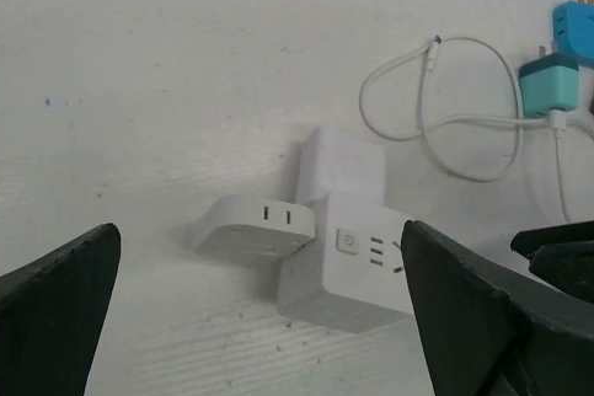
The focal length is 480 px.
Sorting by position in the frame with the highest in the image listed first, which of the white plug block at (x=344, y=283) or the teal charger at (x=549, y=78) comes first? the teal charger
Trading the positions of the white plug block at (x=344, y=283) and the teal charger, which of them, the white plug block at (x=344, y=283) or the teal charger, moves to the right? the white plug block
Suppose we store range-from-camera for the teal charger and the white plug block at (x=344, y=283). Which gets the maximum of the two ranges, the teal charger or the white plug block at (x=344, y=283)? the teal charger
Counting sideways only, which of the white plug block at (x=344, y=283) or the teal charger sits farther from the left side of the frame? the teal charger
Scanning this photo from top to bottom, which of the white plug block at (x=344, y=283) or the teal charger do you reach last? the white plug block
